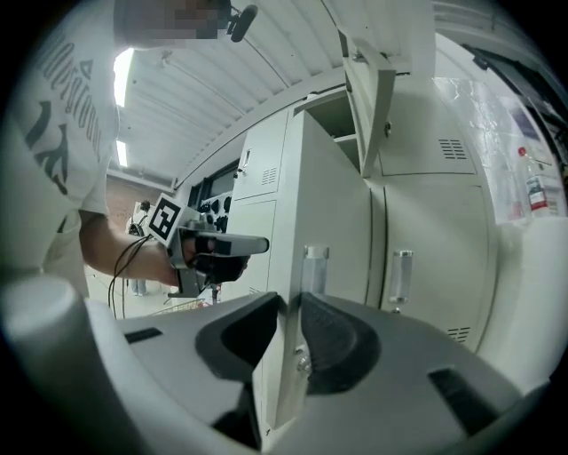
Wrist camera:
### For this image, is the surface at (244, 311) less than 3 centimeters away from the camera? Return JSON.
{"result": false}

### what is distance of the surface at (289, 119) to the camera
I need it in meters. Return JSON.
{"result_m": 0.496}

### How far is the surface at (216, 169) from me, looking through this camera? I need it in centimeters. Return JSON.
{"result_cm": 249.2}

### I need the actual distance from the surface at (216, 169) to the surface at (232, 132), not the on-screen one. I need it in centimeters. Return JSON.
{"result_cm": 107.0}

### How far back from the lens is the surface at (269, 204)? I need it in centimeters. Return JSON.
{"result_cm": 46.9}

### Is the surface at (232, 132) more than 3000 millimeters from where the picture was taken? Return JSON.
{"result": false}

